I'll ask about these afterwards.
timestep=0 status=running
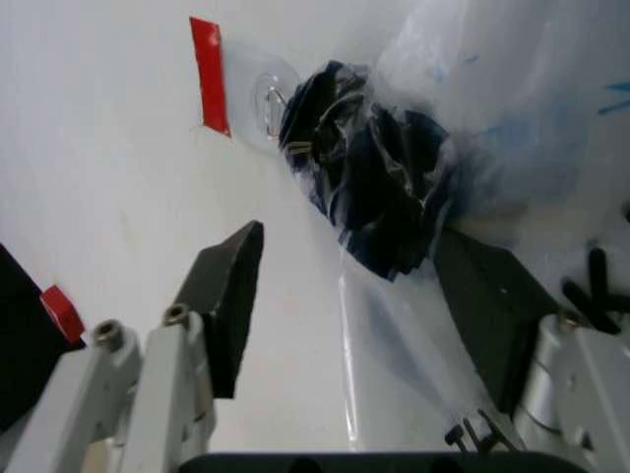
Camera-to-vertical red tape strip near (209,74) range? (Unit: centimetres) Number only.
19.7
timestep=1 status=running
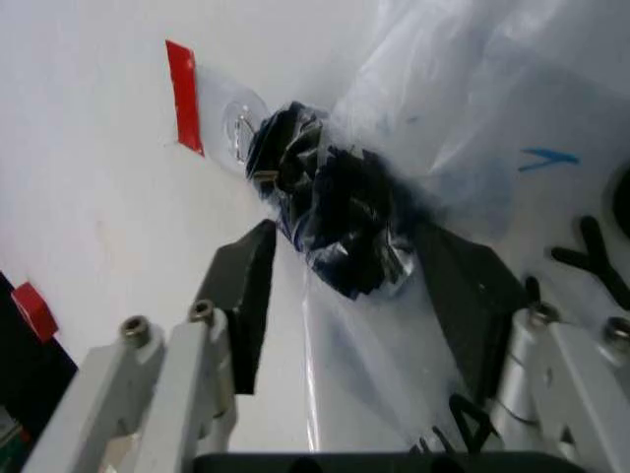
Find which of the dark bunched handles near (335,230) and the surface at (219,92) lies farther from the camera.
surface at (219,92)
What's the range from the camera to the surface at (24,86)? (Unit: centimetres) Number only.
35.6
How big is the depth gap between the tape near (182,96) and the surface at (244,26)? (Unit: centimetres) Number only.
4.6
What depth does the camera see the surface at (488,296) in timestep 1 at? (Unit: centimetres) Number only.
8.6
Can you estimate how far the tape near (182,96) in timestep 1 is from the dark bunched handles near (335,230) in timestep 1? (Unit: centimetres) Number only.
13.3
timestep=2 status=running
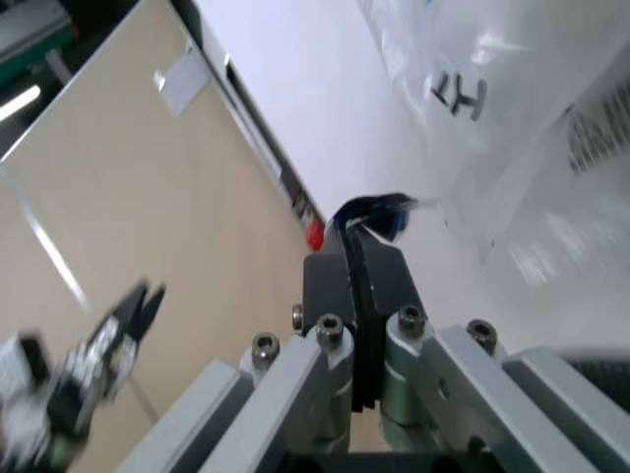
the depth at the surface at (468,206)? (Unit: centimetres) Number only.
45.7
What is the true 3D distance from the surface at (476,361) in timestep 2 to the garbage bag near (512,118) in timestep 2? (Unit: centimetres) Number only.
28.8
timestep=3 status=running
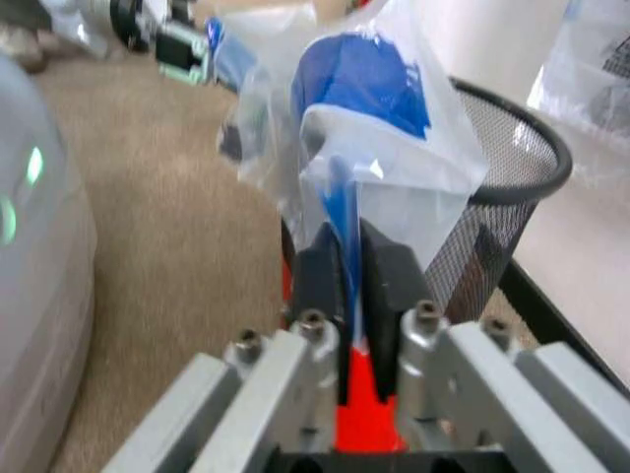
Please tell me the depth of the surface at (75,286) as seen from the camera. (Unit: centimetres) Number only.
31.8
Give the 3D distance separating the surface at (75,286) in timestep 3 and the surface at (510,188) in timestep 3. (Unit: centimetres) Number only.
38.1
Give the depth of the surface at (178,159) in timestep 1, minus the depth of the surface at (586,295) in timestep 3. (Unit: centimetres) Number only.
-19.1
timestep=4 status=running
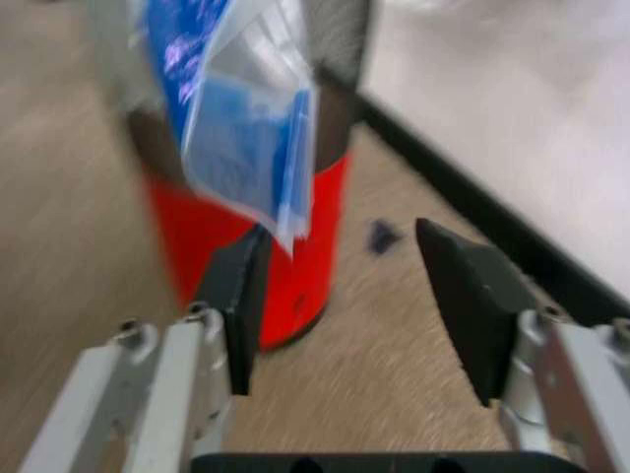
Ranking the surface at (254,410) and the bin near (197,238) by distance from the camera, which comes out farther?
surface at (254,410)
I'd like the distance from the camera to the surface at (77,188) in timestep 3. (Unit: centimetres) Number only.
34.4
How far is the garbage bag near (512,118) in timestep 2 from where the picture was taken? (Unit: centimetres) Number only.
29.3
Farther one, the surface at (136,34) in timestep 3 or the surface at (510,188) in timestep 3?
surface at (136,34) in timestep 3
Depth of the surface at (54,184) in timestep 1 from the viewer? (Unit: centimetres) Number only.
41.1
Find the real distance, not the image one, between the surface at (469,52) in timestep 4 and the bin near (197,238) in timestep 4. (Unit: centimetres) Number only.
38.1
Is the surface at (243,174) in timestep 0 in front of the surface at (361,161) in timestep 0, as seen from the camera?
No.
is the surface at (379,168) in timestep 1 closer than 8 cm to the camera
No.
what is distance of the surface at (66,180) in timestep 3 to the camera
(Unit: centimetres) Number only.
31.6
